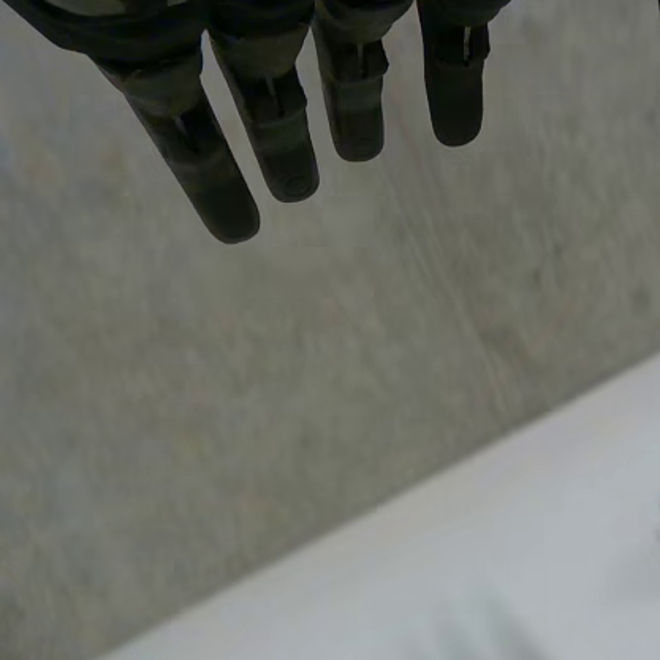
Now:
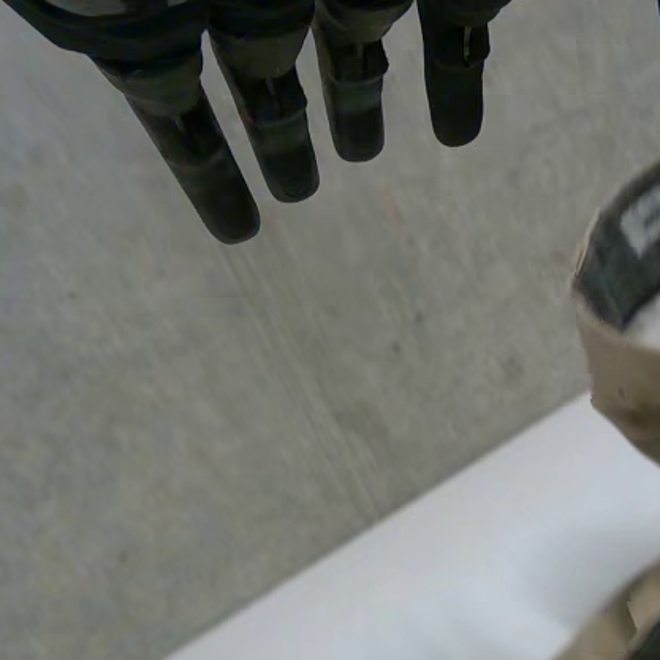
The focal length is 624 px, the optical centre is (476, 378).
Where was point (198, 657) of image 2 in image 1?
[364, 528]
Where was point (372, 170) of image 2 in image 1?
[521, 107]
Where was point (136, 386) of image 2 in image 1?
[320, 298]
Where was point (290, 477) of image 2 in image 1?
[440, 385]
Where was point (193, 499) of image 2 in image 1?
[361, 397]
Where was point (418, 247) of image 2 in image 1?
[559, 183]
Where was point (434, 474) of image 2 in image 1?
[565, 392]
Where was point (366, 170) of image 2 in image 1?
[515, 110]
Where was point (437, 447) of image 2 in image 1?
[569, 368]
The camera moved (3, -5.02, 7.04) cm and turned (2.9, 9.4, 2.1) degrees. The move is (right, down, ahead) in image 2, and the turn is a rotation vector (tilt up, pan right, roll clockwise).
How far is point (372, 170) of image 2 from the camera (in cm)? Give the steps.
Same point in image 1: (521, 107)
Lens distortion: small
Without the rotation = (521, 107) rotated by (-2.9, -9.4, -2.1) degrees = (409, 144)
Disparity in x = 409 − 372 = 37 px
Pixels from centre = 409 − 476 = -67 px
Depth = (focal length × move right − pixels from centre × move ahead) / disparity = (624 × 3 − (-67) × 7.04) / 37 = (1872 − (-471.68)) / 37 = 2343.68 / 37 = 63.3 cm
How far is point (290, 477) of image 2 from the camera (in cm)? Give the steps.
Same point in image 1: (440, 385)
Lens distortion: small
Without the rotation = (440, 385) rotated by (-2.9, -9.4, -2.1) degrees = (336, 420)
Disparity in y = 420 − 477 = -57 px
Pixels from centre = 420 − 378 = 42 px
Depth = (focal length × move down − pixels from centre × move ahead) / disparity = (624 × (-5.02) − 42 × 7.04) / (-57) = (-3132.48 − 295.68) / (-57) = -3428.16 / (-57) = 60.1 cm
